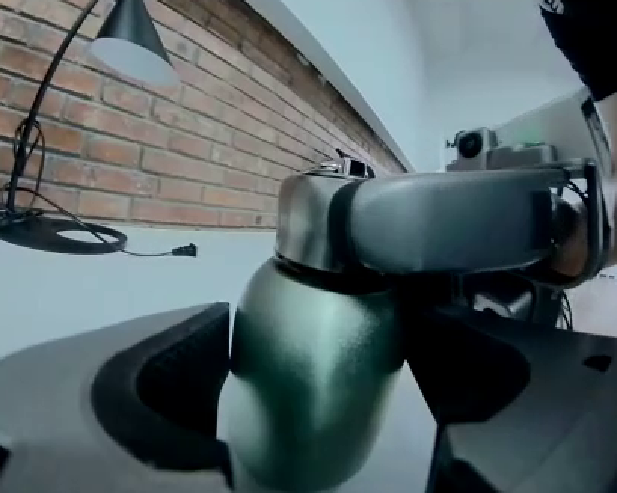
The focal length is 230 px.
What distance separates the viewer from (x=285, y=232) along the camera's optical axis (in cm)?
9.0

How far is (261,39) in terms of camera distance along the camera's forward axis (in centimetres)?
54.5

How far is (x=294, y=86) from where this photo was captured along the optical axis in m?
0.730

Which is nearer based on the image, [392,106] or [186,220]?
[186,220]

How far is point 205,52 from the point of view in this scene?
1.441 feet

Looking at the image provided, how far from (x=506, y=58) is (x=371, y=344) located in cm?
350.0

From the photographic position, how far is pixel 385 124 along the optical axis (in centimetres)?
120.1

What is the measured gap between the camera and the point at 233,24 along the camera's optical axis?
45.3 cm

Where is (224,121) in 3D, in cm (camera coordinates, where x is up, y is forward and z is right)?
(34.4, 56.3, -24.7)

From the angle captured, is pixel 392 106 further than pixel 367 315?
Yes

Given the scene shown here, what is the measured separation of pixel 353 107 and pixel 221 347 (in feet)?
4.068

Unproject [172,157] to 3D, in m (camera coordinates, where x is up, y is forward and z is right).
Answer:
(0.203, 0.486, -0.336)

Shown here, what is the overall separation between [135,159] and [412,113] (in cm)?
207.7

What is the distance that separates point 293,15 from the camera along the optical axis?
0.457 m

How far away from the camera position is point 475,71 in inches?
71.11

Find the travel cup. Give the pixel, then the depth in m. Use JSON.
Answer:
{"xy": [310, 336], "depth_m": 0.081}

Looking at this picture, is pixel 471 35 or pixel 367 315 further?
pixel 471 35

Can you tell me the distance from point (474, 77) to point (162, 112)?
3227 mm
